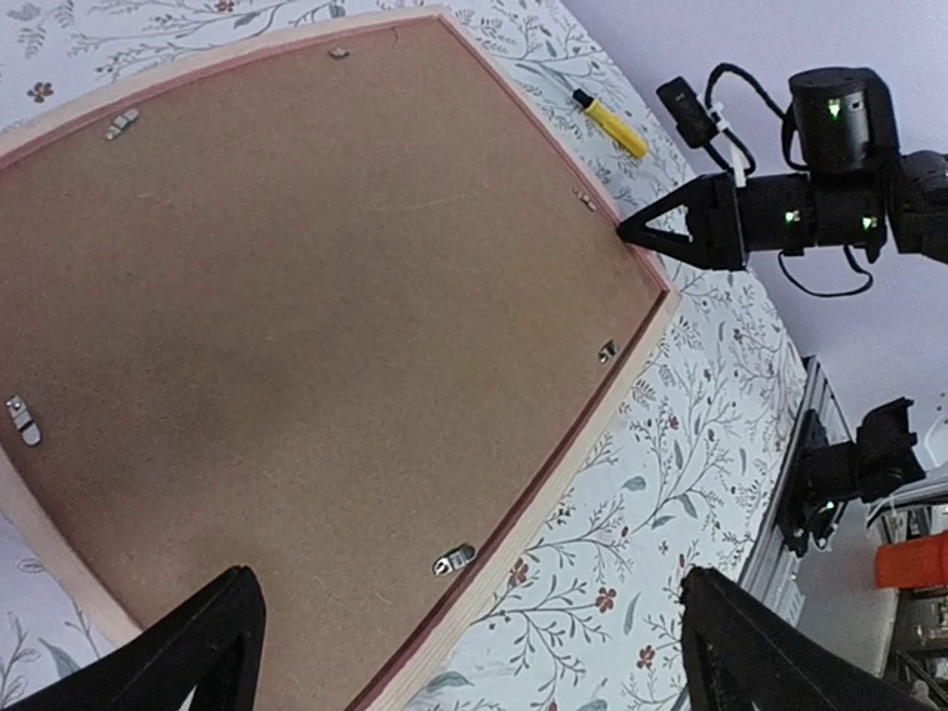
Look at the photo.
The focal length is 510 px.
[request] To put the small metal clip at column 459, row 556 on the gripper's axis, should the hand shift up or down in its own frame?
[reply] down
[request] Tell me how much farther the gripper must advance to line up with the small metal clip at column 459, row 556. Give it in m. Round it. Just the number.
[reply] 0.10
